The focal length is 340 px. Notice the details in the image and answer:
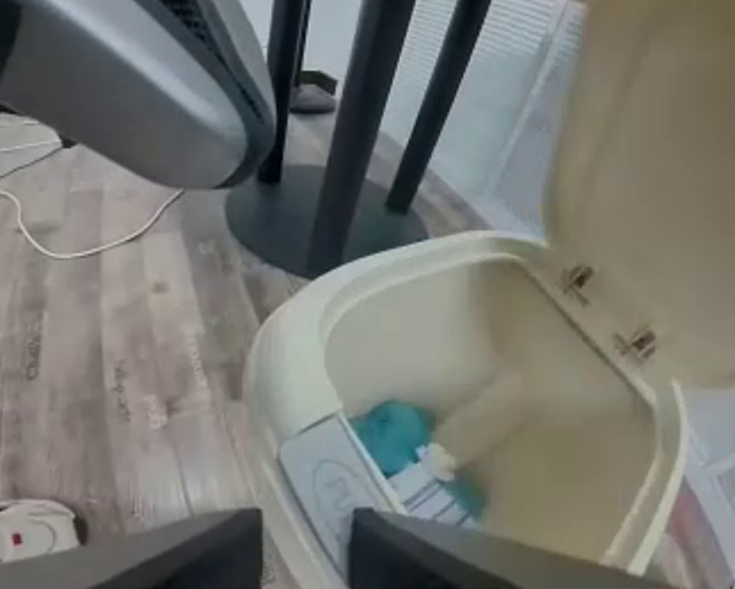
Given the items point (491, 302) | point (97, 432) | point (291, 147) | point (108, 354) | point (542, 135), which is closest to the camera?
point (491, 302)

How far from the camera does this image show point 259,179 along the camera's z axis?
0.904 metres

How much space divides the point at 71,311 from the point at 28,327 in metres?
0.089

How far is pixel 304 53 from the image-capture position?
164.6cm

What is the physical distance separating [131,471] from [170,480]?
59mm

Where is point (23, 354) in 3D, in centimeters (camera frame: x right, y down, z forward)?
(-57.8, 8.5, 40.6)

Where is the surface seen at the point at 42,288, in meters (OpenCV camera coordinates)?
(-0.625, -0.034, 0.498)

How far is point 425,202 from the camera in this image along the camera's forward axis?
1.108 meters

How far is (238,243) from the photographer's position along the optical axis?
0.727 m

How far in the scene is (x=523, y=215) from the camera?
1050 millimetres

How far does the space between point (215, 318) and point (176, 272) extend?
0.144 m

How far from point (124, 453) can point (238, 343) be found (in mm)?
260

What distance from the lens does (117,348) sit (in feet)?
1.573

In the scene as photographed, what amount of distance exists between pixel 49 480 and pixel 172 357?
0.898 feet

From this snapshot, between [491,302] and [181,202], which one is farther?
[181,202]

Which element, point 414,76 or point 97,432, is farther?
point 414,76

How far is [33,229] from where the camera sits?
58.3 centimetres

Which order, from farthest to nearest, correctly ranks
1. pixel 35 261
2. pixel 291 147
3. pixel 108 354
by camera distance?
pixel 291 147 > pixel 35 261 > pixel 108 354

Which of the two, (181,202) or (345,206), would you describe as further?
(181,202)

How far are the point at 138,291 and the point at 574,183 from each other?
0.670 m

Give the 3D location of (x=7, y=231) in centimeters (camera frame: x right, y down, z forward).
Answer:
(-82.9, -18.8, 55.6)

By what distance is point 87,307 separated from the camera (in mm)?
509

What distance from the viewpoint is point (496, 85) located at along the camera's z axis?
1020 millimetres
